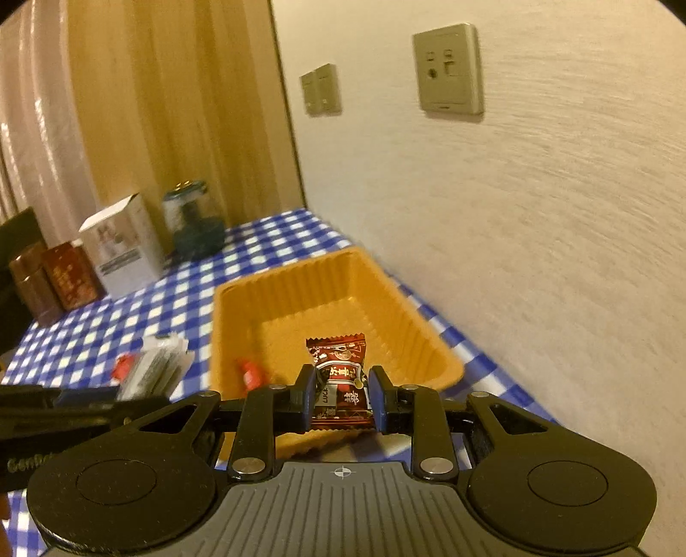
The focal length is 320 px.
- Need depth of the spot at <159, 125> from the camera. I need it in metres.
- Around 0.576 m.
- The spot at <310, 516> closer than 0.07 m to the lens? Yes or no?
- Yes.
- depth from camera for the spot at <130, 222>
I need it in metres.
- Around 0.537 m.
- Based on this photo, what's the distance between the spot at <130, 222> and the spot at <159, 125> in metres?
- Around 0.249 m.
